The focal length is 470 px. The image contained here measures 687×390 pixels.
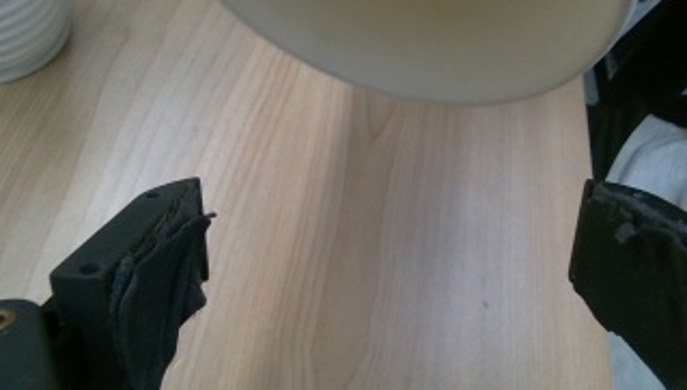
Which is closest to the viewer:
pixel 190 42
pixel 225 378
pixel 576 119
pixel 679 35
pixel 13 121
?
pixel 225 378

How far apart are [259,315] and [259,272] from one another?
0.68 inches

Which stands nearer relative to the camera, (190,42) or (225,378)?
(225,378)

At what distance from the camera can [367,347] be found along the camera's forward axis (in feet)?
0.614

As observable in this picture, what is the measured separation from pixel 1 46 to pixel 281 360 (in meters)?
0.164

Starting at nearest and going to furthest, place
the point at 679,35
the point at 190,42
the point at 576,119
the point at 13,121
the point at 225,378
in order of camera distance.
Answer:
1. the point at 225,378
2. the point at 13,121
3. the point at 190,42
4. the point at 576,119
5. the point at 679,35

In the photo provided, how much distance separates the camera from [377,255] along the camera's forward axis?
0.206 metres

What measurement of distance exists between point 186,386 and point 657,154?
11.71 inches

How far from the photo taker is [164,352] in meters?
0.079

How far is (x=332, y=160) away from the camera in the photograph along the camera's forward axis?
222 millimetres

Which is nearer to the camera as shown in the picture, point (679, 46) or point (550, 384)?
point (550, 384)

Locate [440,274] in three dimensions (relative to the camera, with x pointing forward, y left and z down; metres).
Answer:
(0.210, -0.044, 0.036)

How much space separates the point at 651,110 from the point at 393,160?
0.260 meters

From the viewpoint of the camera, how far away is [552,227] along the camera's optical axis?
239mm

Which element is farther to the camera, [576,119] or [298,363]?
[576,119]

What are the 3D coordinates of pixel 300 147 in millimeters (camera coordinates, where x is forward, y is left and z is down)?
(220, 20, -22)

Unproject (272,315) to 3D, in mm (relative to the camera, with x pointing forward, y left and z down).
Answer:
(183, 28, 47)

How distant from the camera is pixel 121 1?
0.756 ft

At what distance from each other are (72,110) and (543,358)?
231 mm

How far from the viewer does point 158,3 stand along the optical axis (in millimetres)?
235

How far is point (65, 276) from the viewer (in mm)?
63

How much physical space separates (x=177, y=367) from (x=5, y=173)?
101 mm

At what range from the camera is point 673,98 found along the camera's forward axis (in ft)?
1.226
